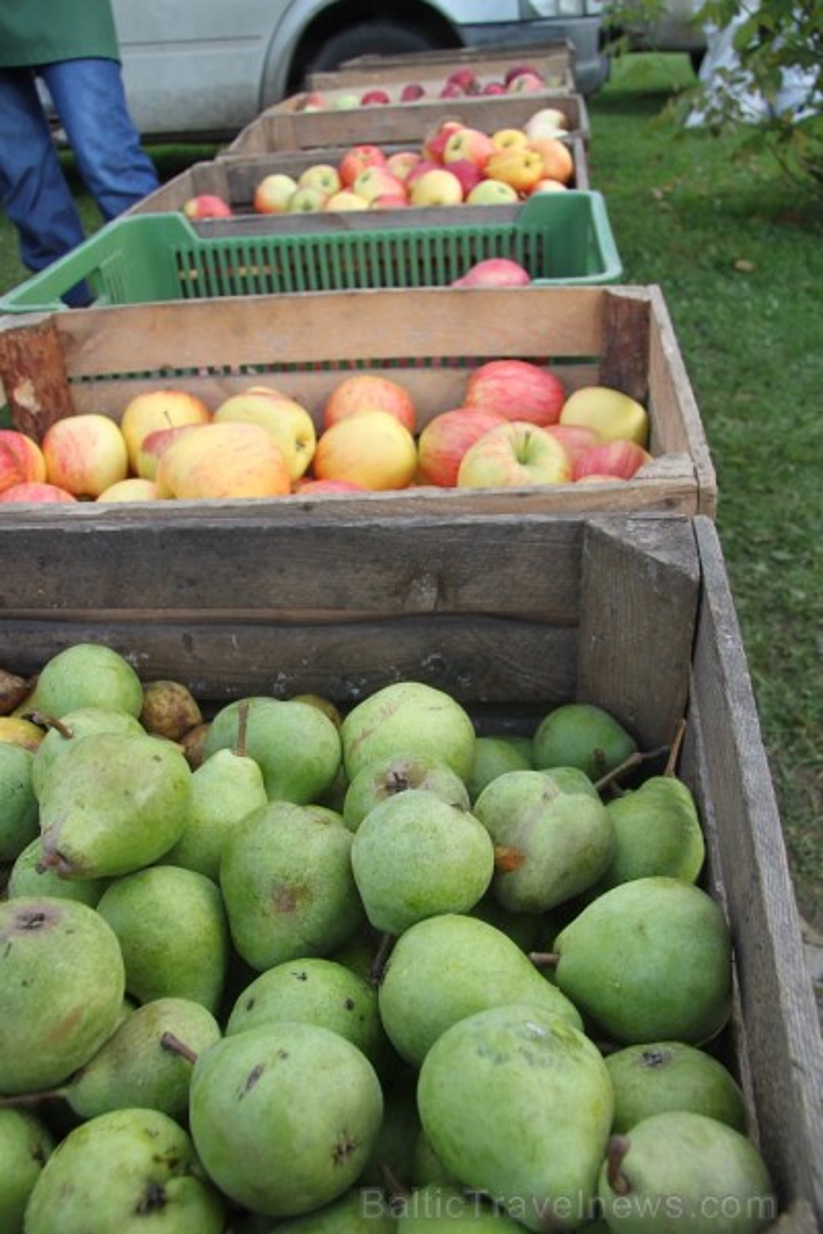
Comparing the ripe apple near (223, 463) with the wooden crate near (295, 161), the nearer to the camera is the ripe apple.
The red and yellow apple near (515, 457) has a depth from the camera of 105 cm.
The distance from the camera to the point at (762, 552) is 144 cm.
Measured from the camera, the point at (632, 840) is 85 cm away.
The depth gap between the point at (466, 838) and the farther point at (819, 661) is 50 cm.
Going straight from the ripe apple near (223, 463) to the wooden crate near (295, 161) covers 79 cm.
